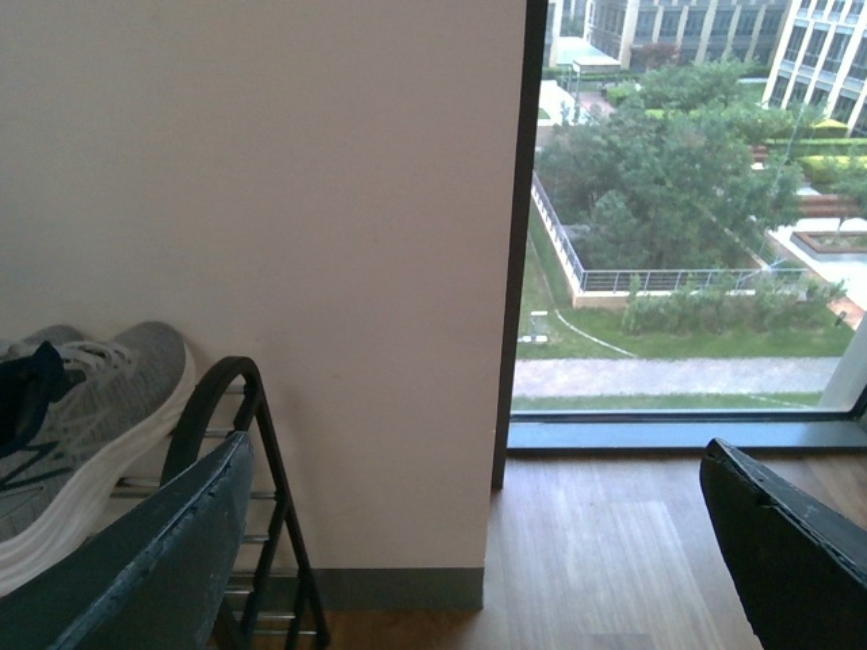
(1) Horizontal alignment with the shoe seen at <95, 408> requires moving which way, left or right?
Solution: left
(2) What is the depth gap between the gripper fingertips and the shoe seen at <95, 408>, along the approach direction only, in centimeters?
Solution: around 25.1 centimetres
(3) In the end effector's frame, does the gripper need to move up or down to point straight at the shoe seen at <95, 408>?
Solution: down
